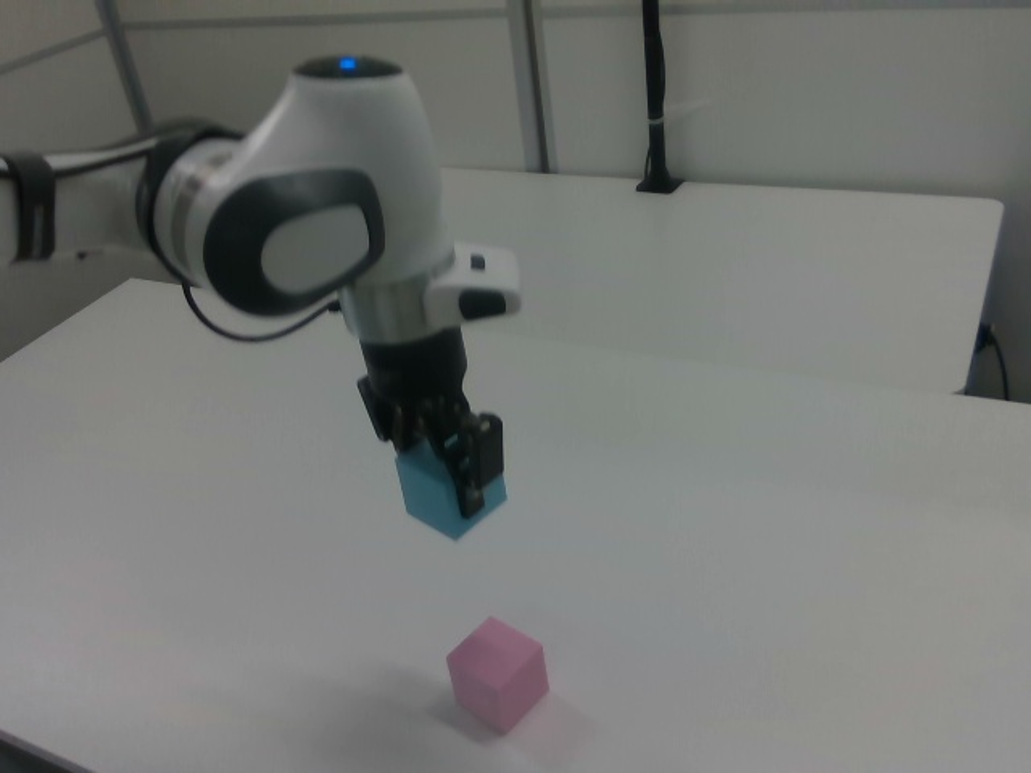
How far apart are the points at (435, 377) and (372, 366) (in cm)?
4.6
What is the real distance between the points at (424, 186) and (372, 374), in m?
0.153
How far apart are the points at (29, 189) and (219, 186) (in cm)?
11.6
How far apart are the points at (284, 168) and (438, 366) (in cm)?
18.9
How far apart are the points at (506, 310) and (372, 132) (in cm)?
15.4
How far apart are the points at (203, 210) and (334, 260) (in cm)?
7.9
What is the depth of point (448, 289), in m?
0.657
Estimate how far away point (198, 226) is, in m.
0.562
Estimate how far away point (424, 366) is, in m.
0.690
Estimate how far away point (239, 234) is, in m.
0.553
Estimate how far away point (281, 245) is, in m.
0.561
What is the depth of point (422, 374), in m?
0.693
